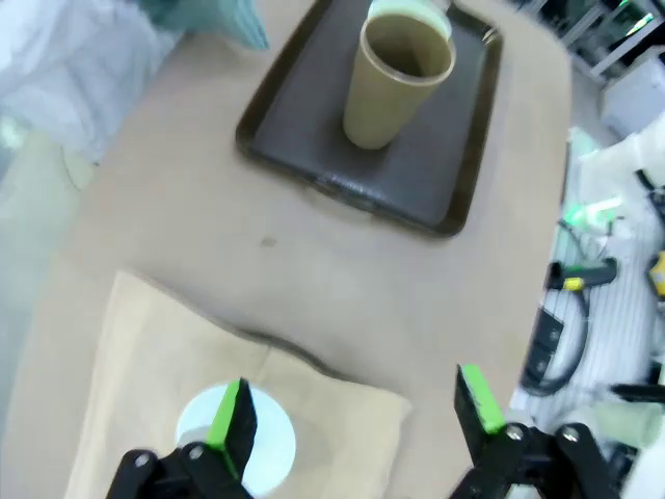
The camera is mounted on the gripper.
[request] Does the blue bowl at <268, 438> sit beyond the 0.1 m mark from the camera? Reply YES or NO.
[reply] YES
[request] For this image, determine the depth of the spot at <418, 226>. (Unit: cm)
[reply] About 42.2 cm
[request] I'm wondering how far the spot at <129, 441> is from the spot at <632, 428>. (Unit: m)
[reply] About 0.769 m
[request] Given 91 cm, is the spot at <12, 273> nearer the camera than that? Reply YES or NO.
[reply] NO
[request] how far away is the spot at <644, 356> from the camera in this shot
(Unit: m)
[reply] About 0.644 m
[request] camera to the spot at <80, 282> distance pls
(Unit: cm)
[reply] About 36.8 cm
